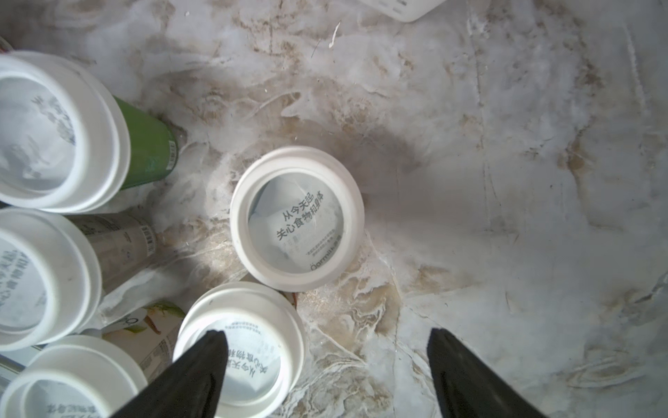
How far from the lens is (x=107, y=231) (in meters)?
0.153

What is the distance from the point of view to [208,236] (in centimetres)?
19.5

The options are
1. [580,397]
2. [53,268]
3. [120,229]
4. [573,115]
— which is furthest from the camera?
[580,397]

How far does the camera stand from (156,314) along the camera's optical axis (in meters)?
0.182

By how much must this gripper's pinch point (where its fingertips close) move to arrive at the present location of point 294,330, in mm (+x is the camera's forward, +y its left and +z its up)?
(34, 20, -12)

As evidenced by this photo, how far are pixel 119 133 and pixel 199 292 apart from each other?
13.2 centimetres

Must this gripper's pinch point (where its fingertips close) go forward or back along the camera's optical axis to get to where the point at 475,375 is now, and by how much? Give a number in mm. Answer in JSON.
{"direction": "back", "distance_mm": 26}

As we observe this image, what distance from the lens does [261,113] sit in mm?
184

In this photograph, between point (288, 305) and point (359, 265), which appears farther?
point (359, 265)

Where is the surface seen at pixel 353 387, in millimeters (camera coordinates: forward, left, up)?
(214, -23, -153)

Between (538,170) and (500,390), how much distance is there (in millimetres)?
194

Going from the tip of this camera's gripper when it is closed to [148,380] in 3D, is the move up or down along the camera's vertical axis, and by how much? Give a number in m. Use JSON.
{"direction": "down", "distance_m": 0.050}

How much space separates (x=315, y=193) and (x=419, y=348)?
176 mm

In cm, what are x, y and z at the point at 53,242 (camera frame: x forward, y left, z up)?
(11.9, 14.1, -1.6)

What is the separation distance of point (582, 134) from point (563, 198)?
49 millimetres

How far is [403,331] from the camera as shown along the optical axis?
208 millimetres

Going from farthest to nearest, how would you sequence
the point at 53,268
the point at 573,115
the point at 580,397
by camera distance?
1. the point at 580,397
2. the point at 573,115
3. the point at 53,268

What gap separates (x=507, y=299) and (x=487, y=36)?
201 millimetres

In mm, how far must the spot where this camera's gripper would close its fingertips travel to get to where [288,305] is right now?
46

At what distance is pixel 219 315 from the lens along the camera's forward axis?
12.3 cm

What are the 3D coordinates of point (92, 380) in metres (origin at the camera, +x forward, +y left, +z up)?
(0.123, 0.124, -0.084)

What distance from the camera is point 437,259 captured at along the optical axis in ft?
0.656

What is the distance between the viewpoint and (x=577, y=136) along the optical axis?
18.9 cm

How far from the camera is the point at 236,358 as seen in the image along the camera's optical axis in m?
0.133

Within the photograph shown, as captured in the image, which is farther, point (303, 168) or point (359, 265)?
point (359, 265)

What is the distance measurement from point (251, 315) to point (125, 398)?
0.087 m

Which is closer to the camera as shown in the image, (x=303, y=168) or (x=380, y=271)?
(x=303, y=168)
